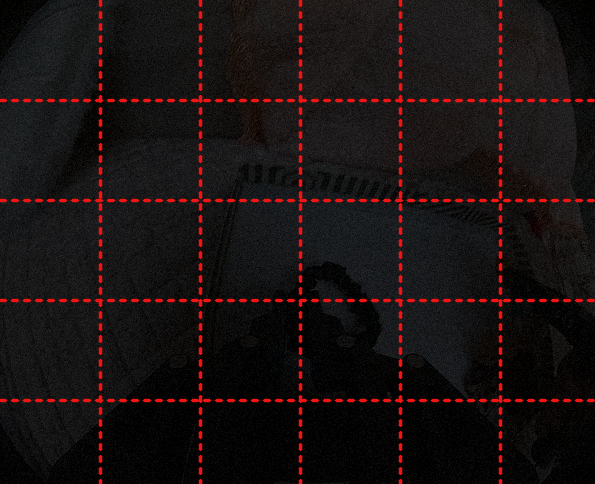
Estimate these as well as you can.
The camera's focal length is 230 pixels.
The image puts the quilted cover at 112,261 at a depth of 13.8 cm.
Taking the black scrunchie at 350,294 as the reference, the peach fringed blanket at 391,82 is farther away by 3.9 cm.
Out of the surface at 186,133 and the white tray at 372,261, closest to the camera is the white tray at 372,261.
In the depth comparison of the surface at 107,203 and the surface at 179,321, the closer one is the surface at 179,321.
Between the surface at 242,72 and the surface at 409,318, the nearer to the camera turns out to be the surface at 409,318.
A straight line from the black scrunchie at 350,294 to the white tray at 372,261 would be 3.9 cm long.
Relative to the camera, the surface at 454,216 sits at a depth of 19.5 cm.
